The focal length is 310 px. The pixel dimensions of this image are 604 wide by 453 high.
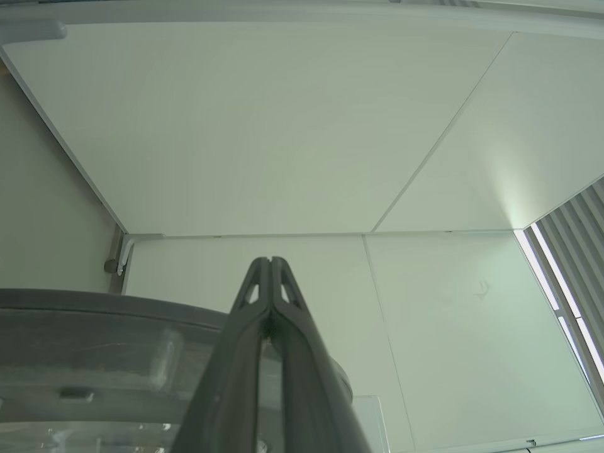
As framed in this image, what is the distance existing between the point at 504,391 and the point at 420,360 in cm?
25.6

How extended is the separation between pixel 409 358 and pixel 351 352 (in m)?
0.18

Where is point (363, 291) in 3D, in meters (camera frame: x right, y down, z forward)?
(0.208, 0.224, 1.083)

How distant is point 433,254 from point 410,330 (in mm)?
299

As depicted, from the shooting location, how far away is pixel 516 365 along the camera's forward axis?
39.73 inches

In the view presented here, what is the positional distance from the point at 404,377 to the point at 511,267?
0.57 meters

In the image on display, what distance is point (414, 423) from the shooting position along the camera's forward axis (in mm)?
909

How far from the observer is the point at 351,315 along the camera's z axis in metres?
1.04

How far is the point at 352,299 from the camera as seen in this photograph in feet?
3.50

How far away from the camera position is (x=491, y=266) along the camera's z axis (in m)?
1.16

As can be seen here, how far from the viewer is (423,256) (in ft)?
3.81

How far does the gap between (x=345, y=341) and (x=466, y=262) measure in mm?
537

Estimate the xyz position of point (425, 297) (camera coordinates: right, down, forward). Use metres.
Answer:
(0.412, 0.242, 1.090)

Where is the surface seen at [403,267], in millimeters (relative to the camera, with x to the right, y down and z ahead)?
(356, 147, 1135)

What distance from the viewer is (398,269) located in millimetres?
1131

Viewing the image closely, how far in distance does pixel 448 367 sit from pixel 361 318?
0.29 meters

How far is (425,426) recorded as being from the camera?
0.91 metres

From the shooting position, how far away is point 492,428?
920 mm
